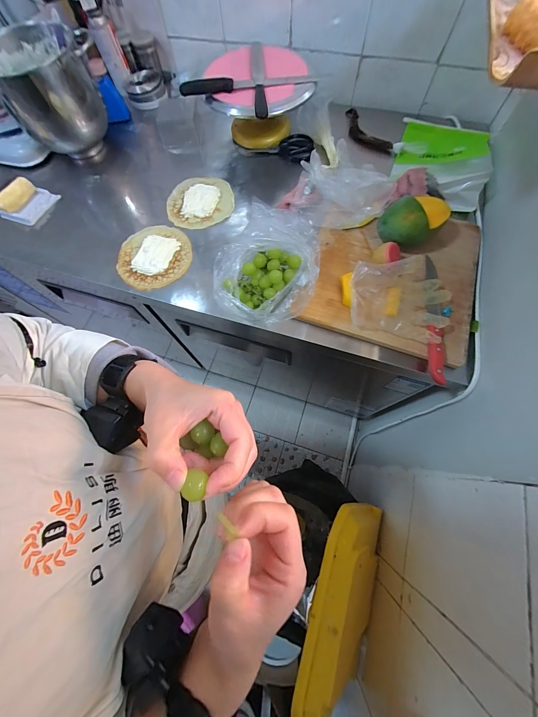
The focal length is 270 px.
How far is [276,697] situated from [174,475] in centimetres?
106.8

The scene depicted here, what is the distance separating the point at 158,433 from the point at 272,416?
3.639 ft

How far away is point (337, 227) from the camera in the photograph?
589 millimetres

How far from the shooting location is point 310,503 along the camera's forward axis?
0.806 m

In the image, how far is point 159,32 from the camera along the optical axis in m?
0.746

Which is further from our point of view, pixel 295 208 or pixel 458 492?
pixel 295 208

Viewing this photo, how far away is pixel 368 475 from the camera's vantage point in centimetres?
96.7

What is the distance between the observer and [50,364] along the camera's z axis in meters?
0.290

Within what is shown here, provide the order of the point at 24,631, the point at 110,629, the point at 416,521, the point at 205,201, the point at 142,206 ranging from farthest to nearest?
the point at 142,206 → the point at 205,201 → the point at 416,521 → the point at 110,629 → the point at 24,631

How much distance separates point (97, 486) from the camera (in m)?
0.219

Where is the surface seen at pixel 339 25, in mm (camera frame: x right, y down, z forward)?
(212, -1012, 781)

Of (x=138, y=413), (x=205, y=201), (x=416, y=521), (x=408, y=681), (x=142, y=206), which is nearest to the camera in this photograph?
(x=138, y=413)

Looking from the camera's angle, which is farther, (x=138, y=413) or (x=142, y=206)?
(x=142, y=206)

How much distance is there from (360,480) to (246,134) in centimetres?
120.8

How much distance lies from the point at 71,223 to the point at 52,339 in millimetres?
606

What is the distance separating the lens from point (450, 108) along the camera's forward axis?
2.481 ft

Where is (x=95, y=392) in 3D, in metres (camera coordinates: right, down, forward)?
(-0.187, 0.035, 0.289)

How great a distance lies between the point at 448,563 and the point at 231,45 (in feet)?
4.366

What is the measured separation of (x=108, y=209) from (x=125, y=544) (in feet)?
2.875

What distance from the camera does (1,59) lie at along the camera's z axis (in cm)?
59.5

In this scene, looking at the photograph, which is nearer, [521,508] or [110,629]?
[110,629]

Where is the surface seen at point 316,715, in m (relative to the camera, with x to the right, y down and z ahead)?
(0.072, 0.543, 0.431)

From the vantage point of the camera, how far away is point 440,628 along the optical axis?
1.401 ft
